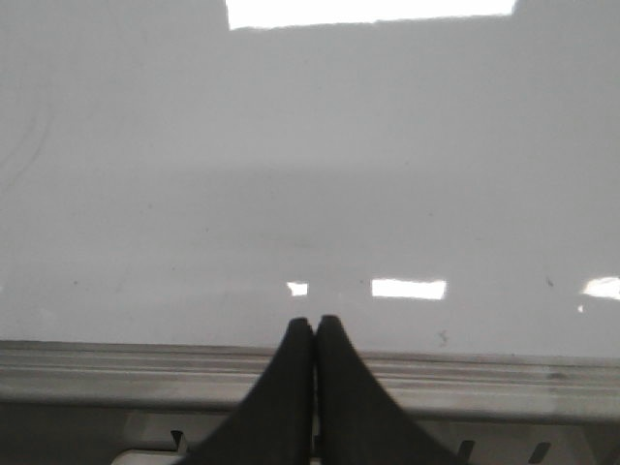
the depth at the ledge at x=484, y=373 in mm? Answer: 162 millimetres.
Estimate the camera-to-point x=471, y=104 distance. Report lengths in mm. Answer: 169 millimetres.
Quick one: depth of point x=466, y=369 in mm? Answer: 162 millimetres.
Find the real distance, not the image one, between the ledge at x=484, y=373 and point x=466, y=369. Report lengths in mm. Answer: 6 millimetres.
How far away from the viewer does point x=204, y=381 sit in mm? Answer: 161 millimetres.
